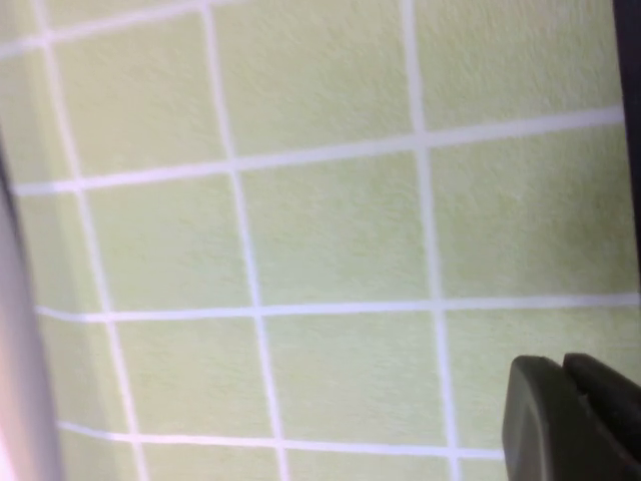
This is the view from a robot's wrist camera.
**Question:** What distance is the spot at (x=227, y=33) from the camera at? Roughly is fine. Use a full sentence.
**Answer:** Measured from the camera, the spot at (x=227, y=33) is 0.18m away.

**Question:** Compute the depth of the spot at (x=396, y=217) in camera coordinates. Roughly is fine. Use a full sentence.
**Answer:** From the lens, the spot at (x=396, y=217) is about 0.17m away.

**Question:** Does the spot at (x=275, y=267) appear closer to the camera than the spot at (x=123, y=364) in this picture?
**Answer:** yes

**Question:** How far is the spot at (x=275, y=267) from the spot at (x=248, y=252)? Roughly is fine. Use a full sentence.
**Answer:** The distance from the spot at (x=275, y=267) to the spot at (x=248, y=252) is 0.01m.

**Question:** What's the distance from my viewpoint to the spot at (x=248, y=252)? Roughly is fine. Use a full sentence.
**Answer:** The camera is separated from the spot at (x=248, y=252) by 0.19m.

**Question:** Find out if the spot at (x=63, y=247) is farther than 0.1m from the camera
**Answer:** yes

